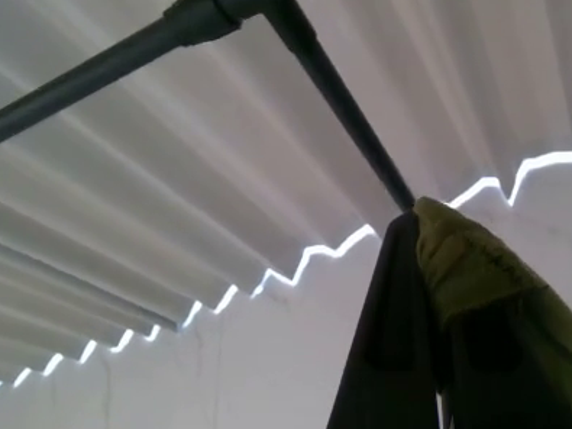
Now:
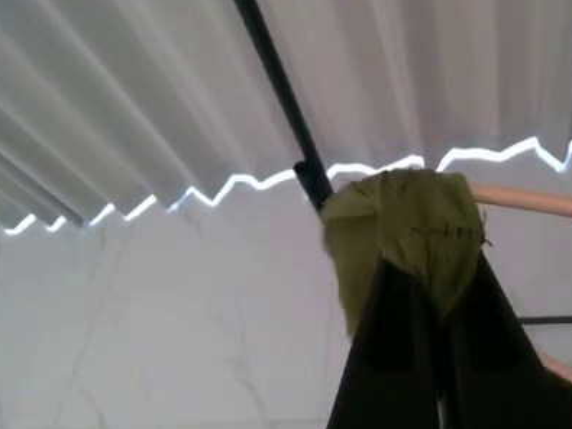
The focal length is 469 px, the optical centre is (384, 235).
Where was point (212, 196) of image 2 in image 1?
[290, 274]
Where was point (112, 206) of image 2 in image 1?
[199, 304]
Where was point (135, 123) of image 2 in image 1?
[204, 222]
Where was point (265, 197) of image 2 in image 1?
[343, 263]
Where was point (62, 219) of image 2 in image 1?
[157, 327]
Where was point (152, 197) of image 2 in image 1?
[234, 287]
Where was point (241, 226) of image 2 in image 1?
[328, 294]
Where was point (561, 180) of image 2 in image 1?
out of view
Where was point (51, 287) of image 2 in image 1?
[164, 397]
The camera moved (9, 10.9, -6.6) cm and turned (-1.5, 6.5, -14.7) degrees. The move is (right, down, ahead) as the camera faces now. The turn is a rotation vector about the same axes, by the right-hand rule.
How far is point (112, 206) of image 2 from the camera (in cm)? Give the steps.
Same point in image 1: (199, 304)
Lens distortion: small
With the camera's turn undone = (199, 304) rotated by (1.5, -6.5, 14.7) degrees = (125, 236)
Parallax in y = 236 - 206 = 30 px
Pixels from centre = 236 - 235 = 1 px
Depth = (focal length · move down - pixels from centre · move ahead) / parallax = (469 · 10.9 - 1 · (-6.6)) / 30 = (5112.1 - (-6.6)) / 30 = 5118.7 / 30 = 170.6 cm
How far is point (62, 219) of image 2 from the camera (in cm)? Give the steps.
Same point in image 1: (157, 327)
Lens distortion: small
With the camera's turn undone = (157, 327) rotated by (1.5, -6.5, 14.7) degrees = (73, 249)
Parallax in y = 249 - 219 = 30 px
Pixels from centre = 249 - 235 = 14 px
Depth = (focal length · move down - pixels from centre · move ahead) / parallax = (469 · 10.9 - 14 · (-6.6)) / 30 = (5112.1 - (-92.4)) / 30 = 5204.5 / 30 = 173.5 cm
